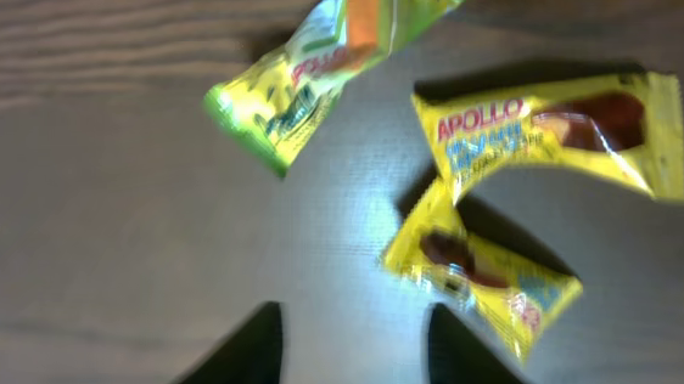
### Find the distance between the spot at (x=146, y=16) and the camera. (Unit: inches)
~8.4 inches

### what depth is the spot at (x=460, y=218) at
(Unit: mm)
~215 millimeters

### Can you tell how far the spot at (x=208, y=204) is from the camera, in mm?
~252 millimeters

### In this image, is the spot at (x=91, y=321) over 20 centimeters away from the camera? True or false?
true

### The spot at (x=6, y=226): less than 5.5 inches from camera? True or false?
false

